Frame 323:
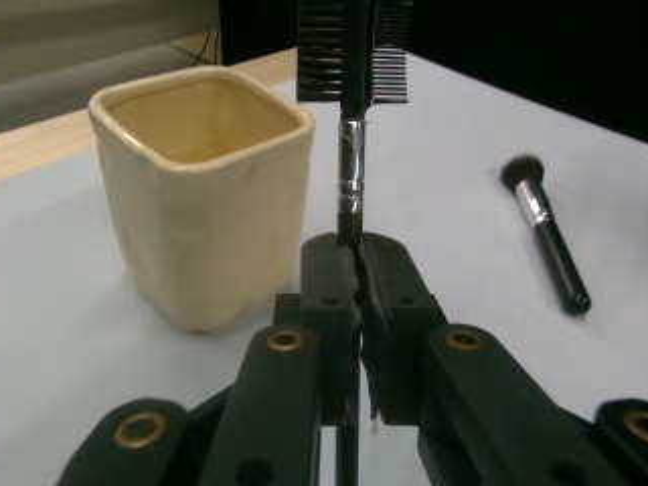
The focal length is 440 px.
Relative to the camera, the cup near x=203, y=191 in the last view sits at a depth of 16.6 cm.
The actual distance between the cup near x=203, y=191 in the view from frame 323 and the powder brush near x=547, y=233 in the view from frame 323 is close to 26.1 cm.
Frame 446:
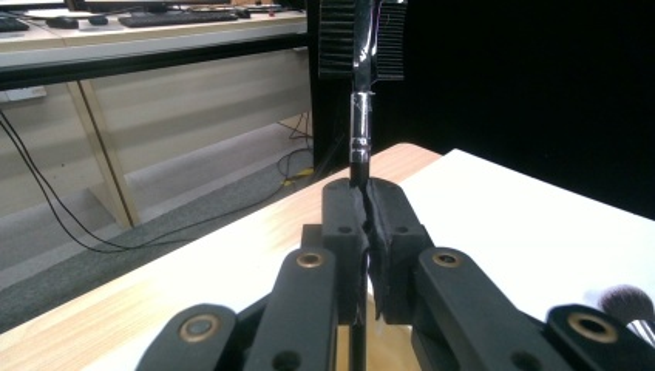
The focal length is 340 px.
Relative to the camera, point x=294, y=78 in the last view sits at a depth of 171.3 cm.
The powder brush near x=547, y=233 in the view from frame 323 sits 32.4 cm from the camera.
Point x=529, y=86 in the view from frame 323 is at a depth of 91.8 cm.
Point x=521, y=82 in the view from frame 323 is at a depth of 92.7 cm.
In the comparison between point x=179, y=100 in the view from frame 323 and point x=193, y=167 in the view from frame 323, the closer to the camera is point x=193, y=167 in the view from frame 323.
